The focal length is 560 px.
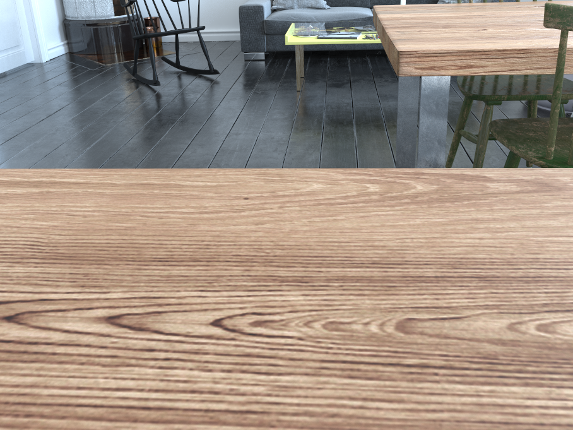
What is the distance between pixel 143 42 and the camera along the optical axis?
19.7ft

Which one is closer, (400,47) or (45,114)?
(400,47)

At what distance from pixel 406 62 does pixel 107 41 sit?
188 inches

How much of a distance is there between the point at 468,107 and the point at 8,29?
4.15 meters

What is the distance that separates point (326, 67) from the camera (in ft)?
14.7

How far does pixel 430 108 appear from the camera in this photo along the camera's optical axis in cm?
158

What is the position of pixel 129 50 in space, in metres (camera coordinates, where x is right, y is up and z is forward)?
(-1.60, 1.67, 5.54)

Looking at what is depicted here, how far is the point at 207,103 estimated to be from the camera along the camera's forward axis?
3596 mm

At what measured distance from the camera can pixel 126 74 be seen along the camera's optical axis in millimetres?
4511

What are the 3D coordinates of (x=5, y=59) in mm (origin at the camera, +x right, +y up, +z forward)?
(-2407, 1329, 4668)

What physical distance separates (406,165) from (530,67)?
1.05 meters

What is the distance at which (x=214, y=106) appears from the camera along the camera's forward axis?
11.6 ft

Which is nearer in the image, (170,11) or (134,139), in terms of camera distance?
(134,139)

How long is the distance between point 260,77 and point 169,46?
6.33ft

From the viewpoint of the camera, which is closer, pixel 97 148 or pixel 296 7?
pixel 97 148

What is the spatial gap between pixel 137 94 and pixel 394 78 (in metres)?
1.88

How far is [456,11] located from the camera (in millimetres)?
1943

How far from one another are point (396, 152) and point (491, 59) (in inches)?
40.2

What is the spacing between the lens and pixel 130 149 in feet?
9.35

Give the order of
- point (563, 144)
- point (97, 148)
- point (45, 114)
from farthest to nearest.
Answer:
point (45, 114)
point (97, 148)
point (563, 144)

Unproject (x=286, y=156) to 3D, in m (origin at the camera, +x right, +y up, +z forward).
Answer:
(0.00, 0.28, 2.68)

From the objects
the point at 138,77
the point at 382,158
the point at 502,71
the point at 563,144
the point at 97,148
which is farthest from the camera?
the point at 138,77

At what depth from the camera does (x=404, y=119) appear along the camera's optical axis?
2206 mm
